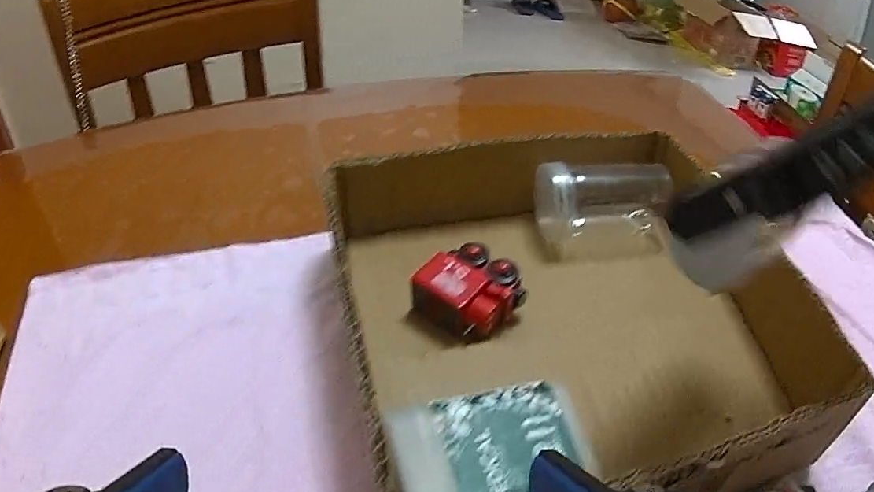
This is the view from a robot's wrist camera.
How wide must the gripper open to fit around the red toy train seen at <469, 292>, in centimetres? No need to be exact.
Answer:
6 cm
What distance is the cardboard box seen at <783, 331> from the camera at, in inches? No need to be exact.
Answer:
11 in
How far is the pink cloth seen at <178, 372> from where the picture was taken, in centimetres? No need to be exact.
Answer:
34 cm
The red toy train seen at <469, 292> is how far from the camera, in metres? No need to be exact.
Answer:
0.31 m
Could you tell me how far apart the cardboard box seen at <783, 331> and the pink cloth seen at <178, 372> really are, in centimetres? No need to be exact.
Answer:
36 cm
